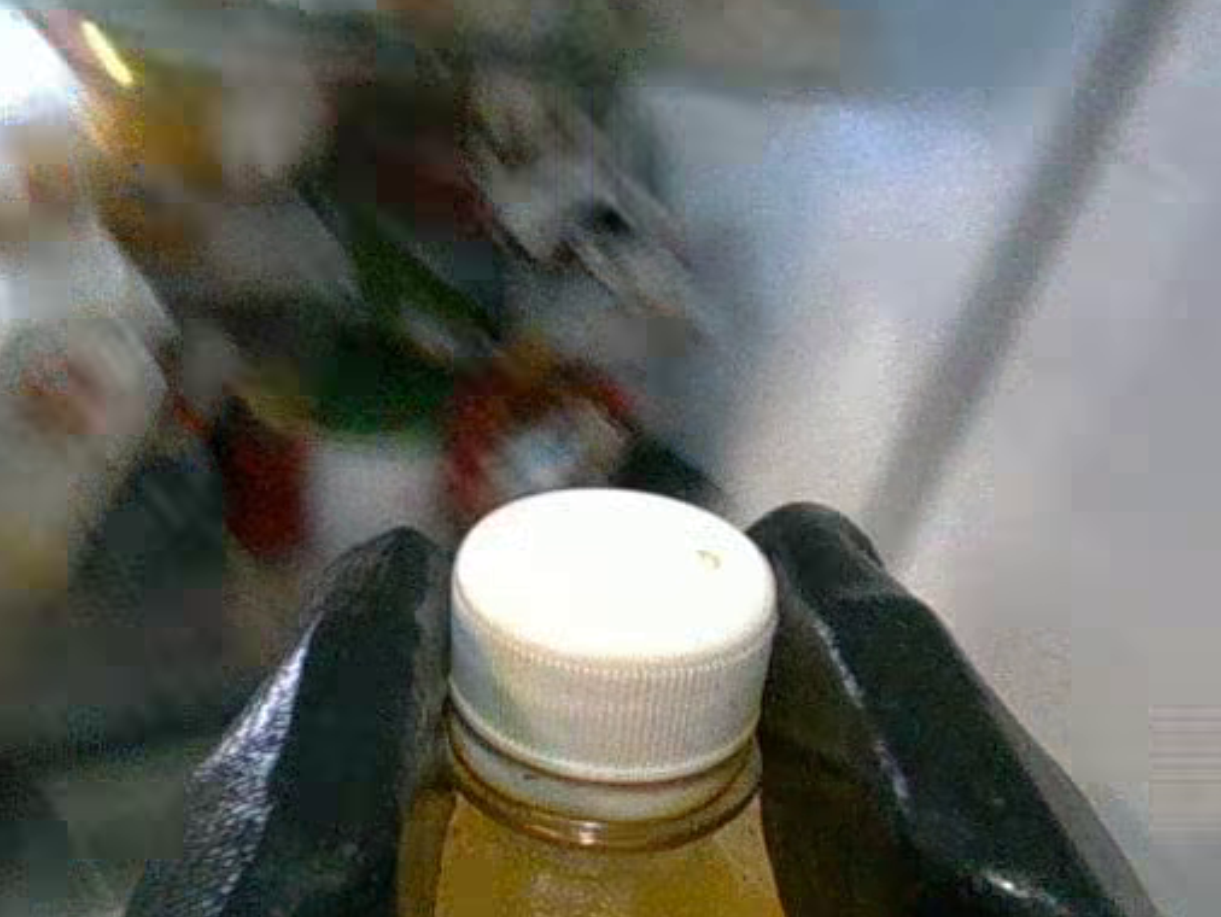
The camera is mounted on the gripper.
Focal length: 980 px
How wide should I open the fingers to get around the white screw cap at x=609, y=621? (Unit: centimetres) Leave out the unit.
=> 2.5
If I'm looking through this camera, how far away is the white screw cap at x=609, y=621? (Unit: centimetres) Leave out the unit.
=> 7.4
